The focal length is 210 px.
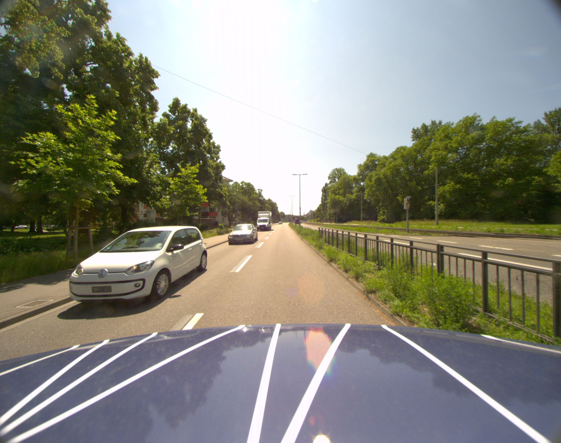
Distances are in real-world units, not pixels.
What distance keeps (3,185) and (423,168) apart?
218 ft

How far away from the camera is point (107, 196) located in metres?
8.37

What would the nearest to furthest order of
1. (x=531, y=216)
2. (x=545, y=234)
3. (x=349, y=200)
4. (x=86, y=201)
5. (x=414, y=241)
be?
(x=86, y=201), (x=414, y=241), (x=545, y=234), (x=531, y=216), (x=349, y=200)

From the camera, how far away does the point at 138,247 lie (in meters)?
5.62

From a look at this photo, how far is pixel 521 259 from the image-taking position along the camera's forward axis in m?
8.19

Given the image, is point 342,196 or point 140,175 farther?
point 342,196

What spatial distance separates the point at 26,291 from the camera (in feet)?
16.0

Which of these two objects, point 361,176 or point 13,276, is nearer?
point 13,276

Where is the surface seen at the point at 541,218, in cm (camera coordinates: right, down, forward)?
(4754, -55, 3817)

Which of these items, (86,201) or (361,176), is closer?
(86,201)

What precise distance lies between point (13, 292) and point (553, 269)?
15.1 metres

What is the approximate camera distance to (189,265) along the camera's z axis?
5584 millimetres

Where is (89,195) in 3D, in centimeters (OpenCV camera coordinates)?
(-753, -100, 798)

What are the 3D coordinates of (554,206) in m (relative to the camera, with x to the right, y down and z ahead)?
(48.78, -2.62, 37.30)

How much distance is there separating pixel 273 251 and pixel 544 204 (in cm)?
5825

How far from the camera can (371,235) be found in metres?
20.4

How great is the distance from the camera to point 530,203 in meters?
43.9

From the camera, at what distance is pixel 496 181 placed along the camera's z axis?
152ft

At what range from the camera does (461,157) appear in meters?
46.3

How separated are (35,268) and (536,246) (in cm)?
2112

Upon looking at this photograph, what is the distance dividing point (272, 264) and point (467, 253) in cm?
904

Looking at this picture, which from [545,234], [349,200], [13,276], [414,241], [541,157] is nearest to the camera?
[13,276]

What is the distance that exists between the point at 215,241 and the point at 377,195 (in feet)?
169
